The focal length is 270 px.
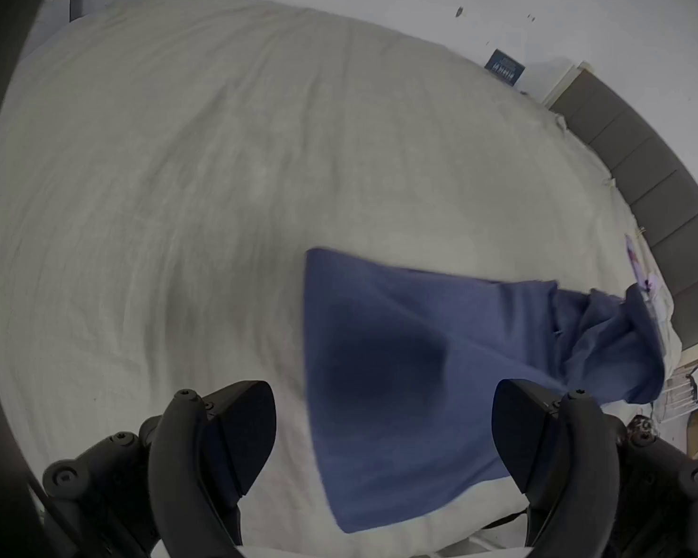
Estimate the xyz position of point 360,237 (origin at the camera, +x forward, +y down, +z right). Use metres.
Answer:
(0.199, -0.031, 0.009)

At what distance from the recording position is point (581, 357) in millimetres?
180

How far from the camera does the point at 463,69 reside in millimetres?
582

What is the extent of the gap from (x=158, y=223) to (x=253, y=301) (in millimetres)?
89

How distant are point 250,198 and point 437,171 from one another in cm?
19.8

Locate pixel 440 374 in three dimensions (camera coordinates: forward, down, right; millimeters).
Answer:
(160, 63, 57)

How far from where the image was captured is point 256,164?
19.8 cm

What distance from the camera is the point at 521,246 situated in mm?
264

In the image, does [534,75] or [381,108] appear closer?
[381,108]

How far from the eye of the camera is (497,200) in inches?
11.26

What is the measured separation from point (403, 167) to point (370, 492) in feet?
0.900

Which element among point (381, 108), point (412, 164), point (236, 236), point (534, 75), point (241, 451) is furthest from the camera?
point (534, 75)

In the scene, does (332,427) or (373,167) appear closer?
(332,427)

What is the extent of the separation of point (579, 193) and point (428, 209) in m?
0.480

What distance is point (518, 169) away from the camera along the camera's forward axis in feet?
1.149

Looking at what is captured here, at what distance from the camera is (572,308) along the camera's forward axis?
213 mm

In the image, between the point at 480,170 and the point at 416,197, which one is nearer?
the point at 416,197

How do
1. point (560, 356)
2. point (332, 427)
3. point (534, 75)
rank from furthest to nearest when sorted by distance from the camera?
point (534, 75)
point (560, 356)
point (332, 427)

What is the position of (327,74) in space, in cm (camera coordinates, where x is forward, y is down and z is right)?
(29.7, -27.8, -3.9)

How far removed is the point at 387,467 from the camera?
134 mm

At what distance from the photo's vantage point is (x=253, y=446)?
8.2 cm

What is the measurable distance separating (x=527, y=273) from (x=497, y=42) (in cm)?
108.0

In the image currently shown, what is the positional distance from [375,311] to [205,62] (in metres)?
0.373
